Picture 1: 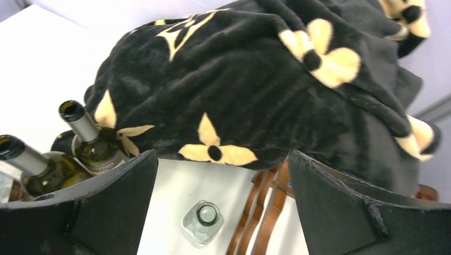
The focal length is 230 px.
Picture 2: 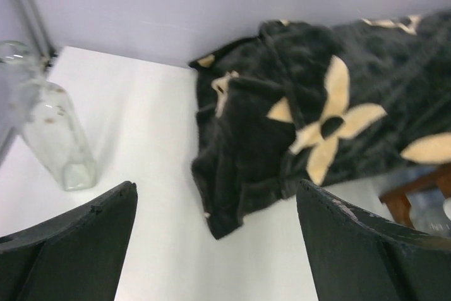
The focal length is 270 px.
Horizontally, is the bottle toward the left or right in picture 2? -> Left.
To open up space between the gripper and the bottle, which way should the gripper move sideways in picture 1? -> Right.
